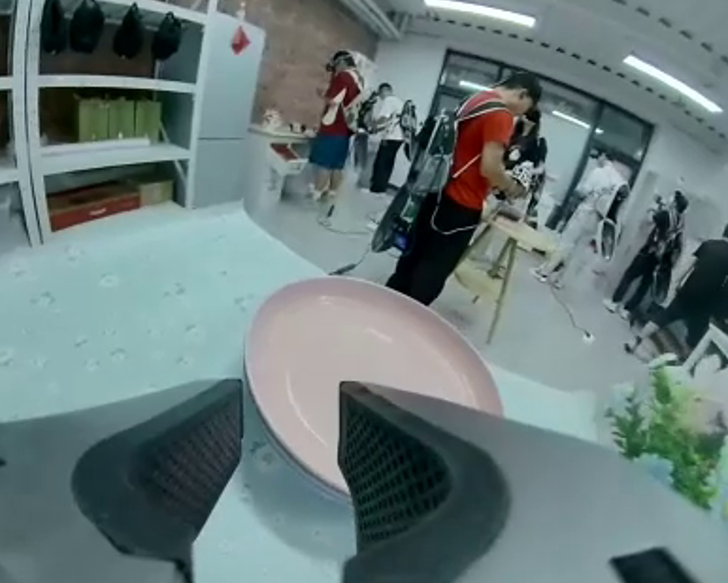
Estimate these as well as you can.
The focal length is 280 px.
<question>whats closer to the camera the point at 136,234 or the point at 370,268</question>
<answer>the point at 136,234</answer>
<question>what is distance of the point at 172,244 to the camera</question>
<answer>approximately 356mm</answer>
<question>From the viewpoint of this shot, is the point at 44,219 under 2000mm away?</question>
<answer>yep</answer>
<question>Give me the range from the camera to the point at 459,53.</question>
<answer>approximately 3780mm</answer>
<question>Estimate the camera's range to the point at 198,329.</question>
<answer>approximately 272mm</answer>
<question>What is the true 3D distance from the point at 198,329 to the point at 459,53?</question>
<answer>approximately 5512mm</answer>
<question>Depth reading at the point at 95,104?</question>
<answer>approximately 927mm</answer>
